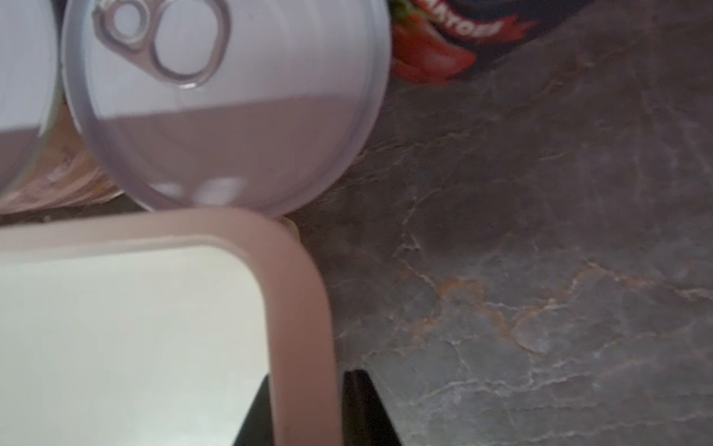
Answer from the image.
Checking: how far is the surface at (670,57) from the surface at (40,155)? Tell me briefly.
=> Close to 20 cm.
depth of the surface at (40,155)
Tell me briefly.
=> I'd estimate 9 cm.
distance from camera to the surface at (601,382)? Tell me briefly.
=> Roughly 16 cm from the viewpoint.
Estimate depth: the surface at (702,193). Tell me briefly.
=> That's 15 cm.
